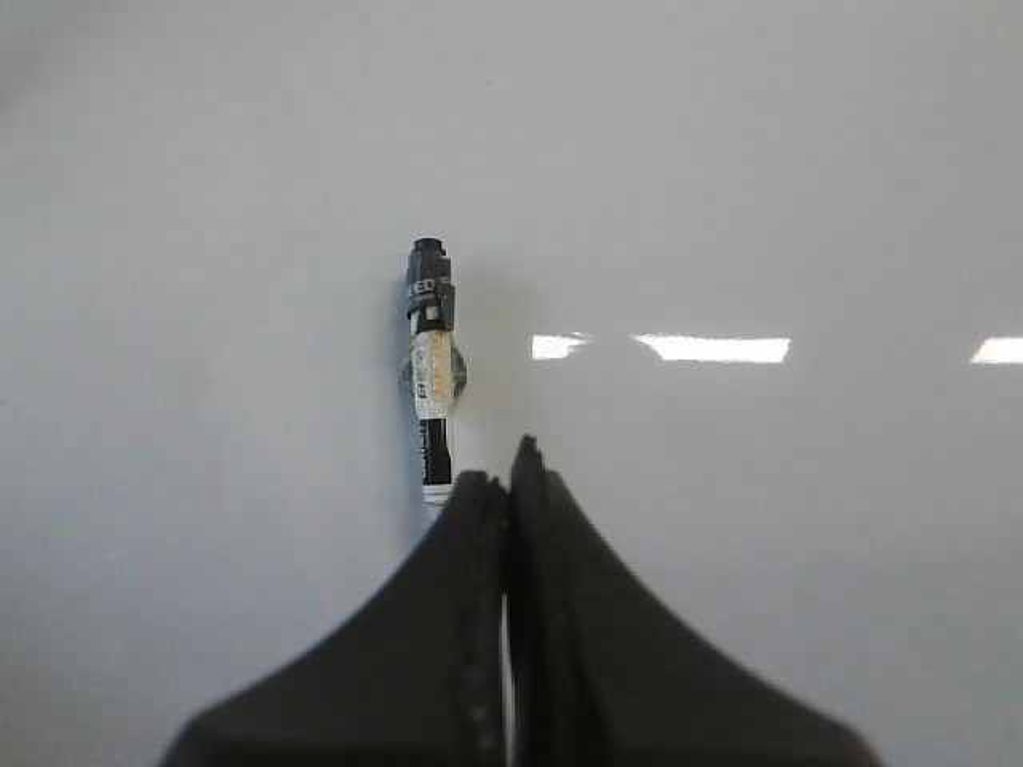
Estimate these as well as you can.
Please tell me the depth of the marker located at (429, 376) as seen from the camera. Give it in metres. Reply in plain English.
The distance from the camera to the marker located at (429, 376) is 0.342 metres.

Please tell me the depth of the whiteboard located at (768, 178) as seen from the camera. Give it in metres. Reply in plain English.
The distance from the camera to the whiteboard located at (768, 178) is 0.381 metres.

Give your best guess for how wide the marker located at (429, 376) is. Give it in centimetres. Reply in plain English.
Side to side, the width of the marker located at (429, 376) is about 1.8 centimetres.

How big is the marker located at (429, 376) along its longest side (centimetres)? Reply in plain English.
End to end, the marker located at (429, 376) spans about 12.3 centimetres.

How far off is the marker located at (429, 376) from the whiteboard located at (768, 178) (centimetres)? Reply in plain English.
distance from the whiteboard located at (768, 178) to the marker located at (429, 376) is roughly 19.0 centimetres

